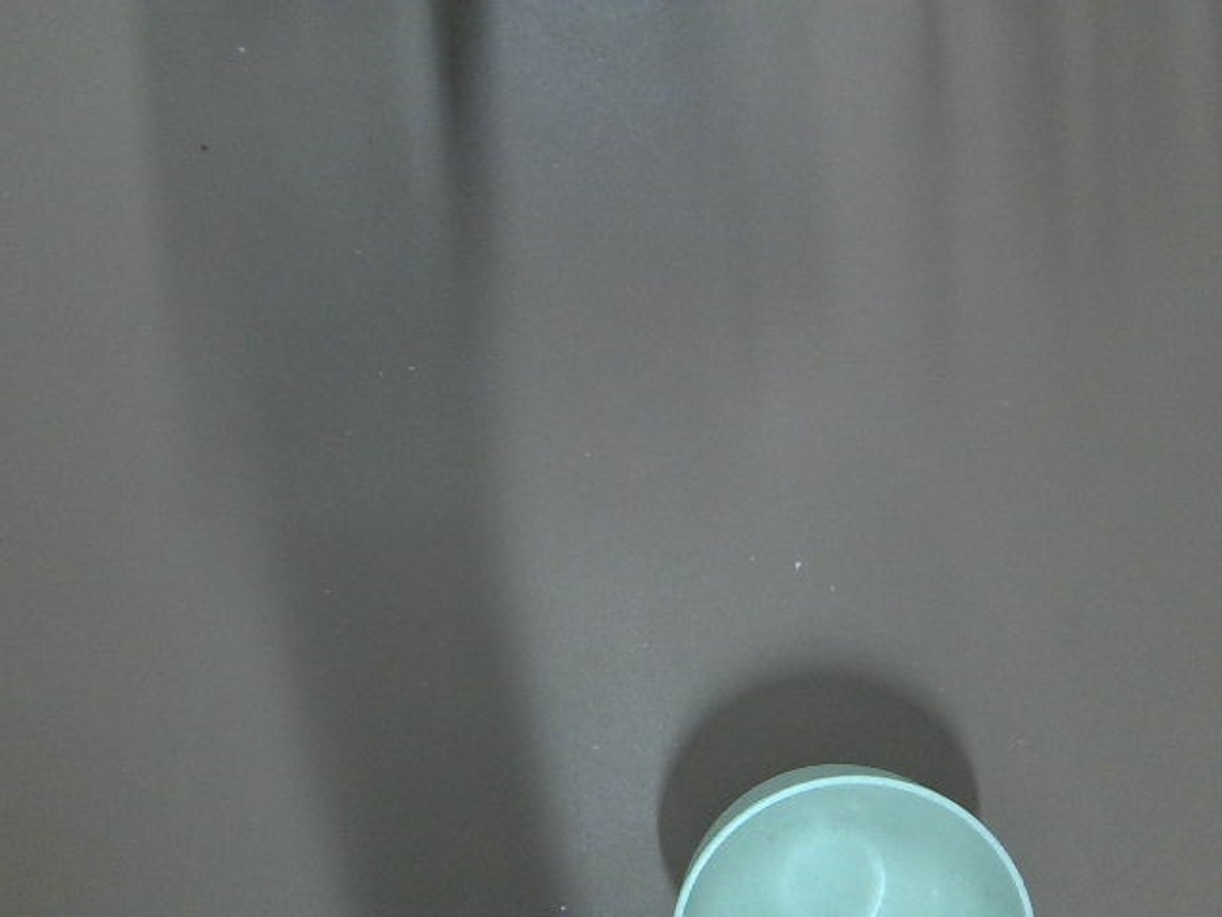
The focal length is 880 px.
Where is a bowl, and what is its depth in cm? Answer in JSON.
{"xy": [833, 839], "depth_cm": 36.8}
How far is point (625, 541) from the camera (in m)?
0.372
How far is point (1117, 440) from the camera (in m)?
0.370
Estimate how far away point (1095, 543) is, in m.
0.372
